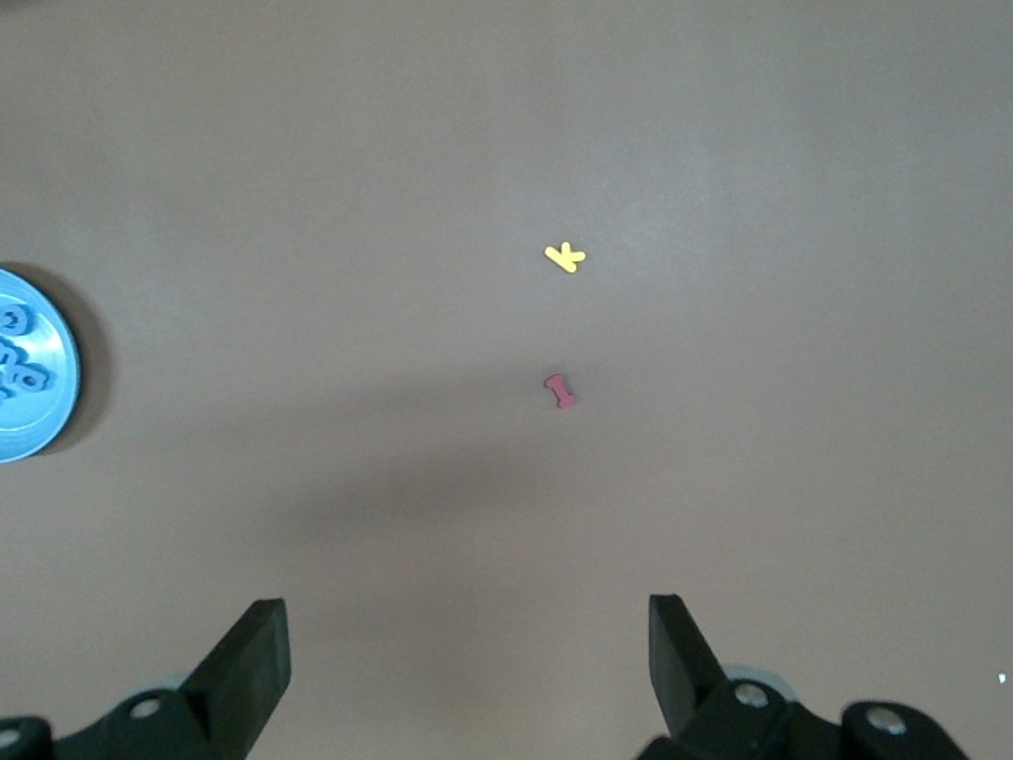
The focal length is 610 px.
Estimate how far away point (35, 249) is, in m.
0.60
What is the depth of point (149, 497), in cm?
63.0
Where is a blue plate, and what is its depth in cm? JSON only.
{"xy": [40, 371], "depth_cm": 60.5}
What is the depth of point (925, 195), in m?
0.55
